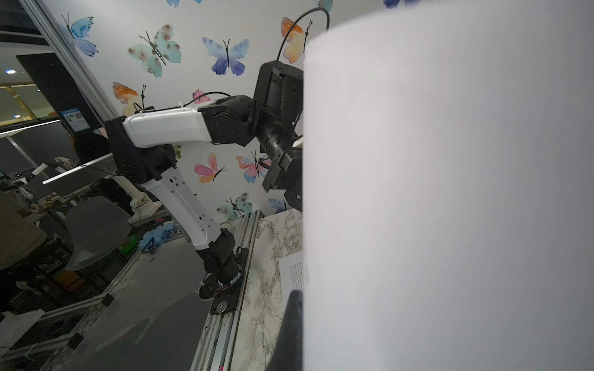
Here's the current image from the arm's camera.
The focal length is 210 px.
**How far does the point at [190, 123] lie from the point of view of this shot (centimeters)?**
about 32.1 centimeters

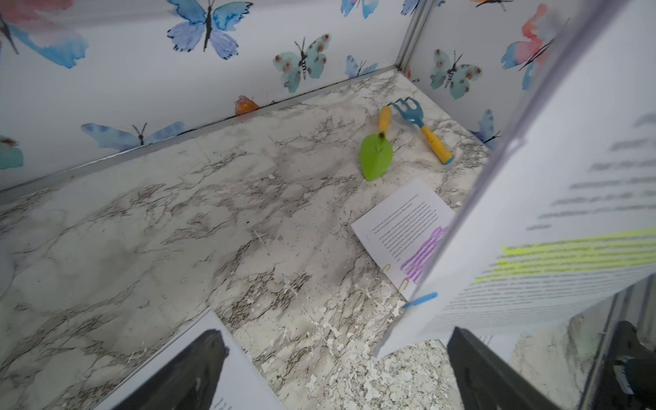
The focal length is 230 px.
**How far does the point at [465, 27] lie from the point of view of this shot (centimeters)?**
about 58.9 centimeters

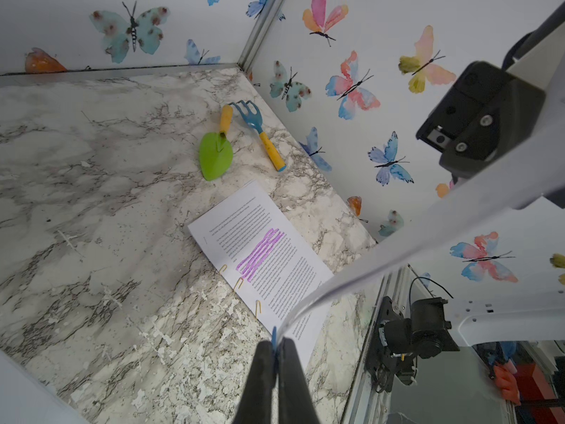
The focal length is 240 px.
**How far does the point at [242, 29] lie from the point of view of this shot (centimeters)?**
about 66.4 centimeters

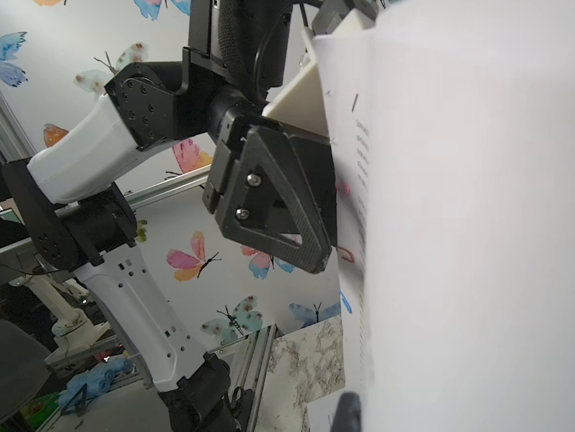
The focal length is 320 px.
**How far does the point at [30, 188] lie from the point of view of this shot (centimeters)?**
about 40.7 centimeters

